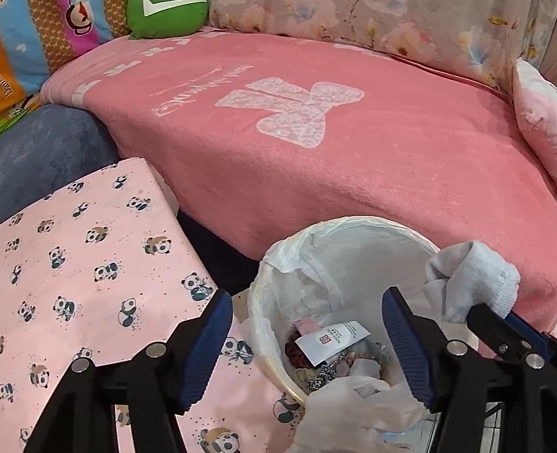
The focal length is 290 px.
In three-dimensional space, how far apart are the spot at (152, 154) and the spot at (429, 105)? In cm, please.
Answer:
Roughly 58.9 centimeters
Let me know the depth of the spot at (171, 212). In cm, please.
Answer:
Roughly 36.5 centimeters
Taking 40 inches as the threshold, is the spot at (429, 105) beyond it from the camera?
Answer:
Nope
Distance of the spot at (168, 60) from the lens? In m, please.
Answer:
Roughly 0.649 meters
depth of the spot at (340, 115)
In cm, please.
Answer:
Roughly 45.8 centimeters
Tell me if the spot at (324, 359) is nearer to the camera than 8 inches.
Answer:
Nope
